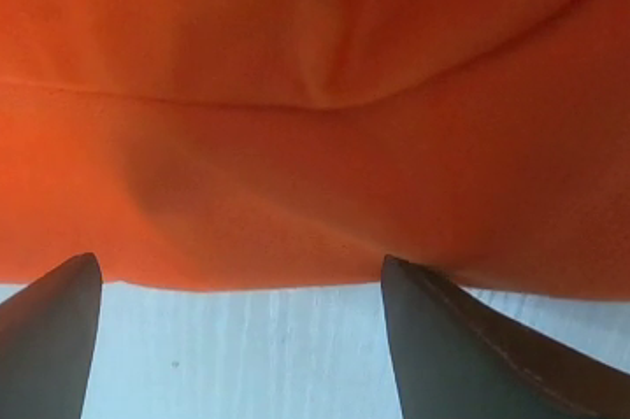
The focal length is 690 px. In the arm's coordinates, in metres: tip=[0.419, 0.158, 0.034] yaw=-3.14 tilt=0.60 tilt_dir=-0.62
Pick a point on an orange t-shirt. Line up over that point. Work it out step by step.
Orange t-shirt: pixel (214, 30)
Spot straight below the gripper: (268, 246)
Offset right in the picture ≈ -0.010 m
Offset up in the picture ≈ 0.052 m
Picture right, in the arm's axes = (cos(yaw), sin(yaw)) = (cos(-3.14), sin(-3.14)) = (-1.000, -0.002)
Picture up, in the arm's axes = (-sin(yaw), cos(yaw)) = (0.002, -1.000)
Move = offset right * picture right + offset up * picture up = -0.010 * (-1.000, -0.002) + 0.052 * (0.002, -1.000) = (0.010, -0.052) m
New position = tip + move = (0.419, 0.158) + (0.010, -0.052) = (0.429, 0.106) m
Length of the move = sqrt(0.010^2 + (-0.052)^2) = 0.053 m
Lined up before the move (within 0.02 m)? 0.053 >= 0.02, so no
